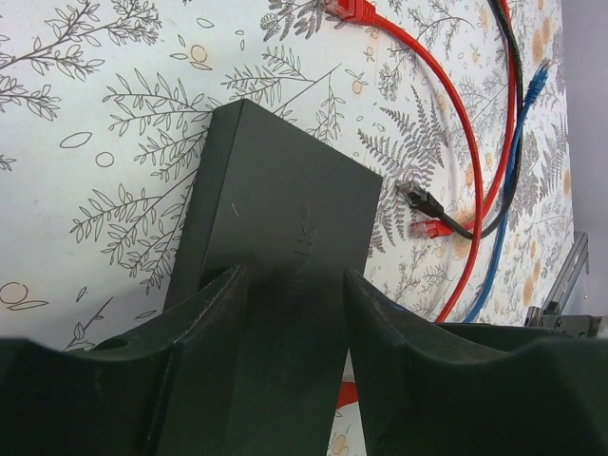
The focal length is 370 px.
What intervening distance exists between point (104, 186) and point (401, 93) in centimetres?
20.9

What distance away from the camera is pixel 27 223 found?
0.125 metres

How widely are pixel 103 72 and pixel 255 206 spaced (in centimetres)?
7.5

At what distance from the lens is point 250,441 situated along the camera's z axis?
161 millimetres

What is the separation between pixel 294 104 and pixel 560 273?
59.8cm

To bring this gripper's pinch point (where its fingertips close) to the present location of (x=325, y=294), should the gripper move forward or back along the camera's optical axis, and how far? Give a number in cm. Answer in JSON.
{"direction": "forward", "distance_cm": 3.6}

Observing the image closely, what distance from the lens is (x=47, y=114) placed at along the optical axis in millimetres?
126

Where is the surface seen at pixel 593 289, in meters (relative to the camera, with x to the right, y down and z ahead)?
(0.579, 0.113, 0.718)

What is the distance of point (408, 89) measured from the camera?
26.9cm

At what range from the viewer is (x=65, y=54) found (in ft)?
0.421

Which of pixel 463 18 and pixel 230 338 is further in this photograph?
pixel 463 18

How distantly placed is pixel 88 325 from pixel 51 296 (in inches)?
0.68

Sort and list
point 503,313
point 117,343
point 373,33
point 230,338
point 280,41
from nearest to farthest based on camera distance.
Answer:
point 117,343 → point 230,338 → point 280,41 → point 373,33 → point 503,313

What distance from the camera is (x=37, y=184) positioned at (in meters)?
0.126

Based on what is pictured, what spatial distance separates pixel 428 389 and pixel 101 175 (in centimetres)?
13.3

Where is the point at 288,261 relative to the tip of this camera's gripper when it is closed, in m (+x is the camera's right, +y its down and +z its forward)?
(-0.002, -0.004, 0.019)

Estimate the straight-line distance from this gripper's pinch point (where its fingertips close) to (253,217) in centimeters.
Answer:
3.0

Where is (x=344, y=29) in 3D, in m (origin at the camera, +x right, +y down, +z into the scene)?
(0.028, -0.120, 0.220)

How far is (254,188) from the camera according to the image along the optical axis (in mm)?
154

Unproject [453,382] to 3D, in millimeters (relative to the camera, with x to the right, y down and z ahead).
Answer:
(20, 19, 47)

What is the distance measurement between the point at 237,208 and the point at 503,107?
0.360m

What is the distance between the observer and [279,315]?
6.59 inches

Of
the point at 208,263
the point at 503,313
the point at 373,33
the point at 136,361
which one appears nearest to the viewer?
the point at 136,361

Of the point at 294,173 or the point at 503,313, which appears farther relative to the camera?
the point at 503,313

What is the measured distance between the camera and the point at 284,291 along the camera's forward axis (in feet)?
0.552

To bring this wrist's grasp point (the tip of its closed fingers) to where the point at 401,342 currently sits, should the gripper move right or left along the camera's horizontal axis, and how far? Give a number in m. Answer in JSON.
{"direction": "right", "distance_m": 0.022}
